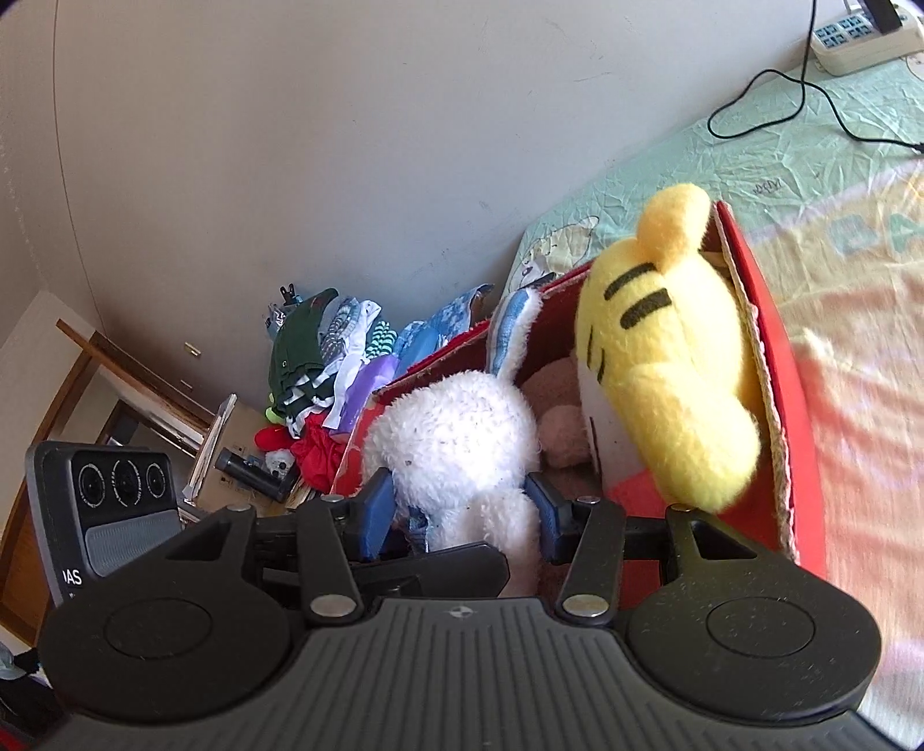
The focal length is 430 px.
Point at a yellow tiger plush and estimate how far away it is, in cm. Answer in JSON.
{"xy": [671, 402], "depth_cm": 9.4}
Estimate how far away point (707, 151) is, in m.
0.381
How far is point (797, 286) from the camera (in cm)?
22.4
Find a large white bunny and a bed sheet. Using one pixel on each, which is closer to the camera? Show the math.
Large white bunny: at (457, 442), depth: about 12.6 cm
Bed sheet: at (774, 175), depth: about 28.2 cm
Comparison: 12.6 < 28.2
Closer to the camera: large white bunny
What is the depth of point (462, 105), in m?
0.528
